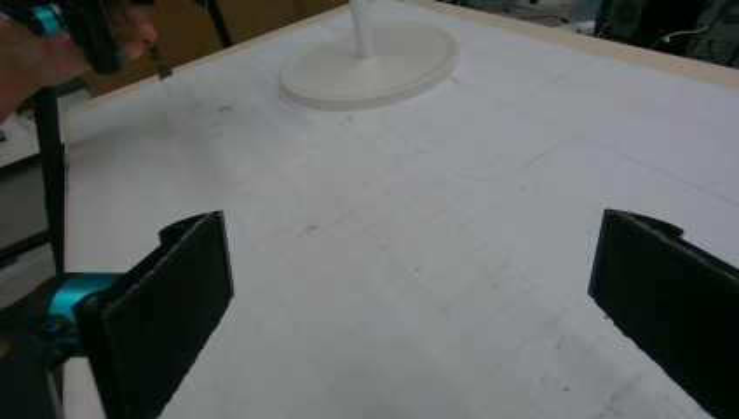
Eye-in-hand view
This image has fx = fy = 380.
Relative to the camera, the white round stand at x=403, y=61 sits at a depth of 41.6 cm.
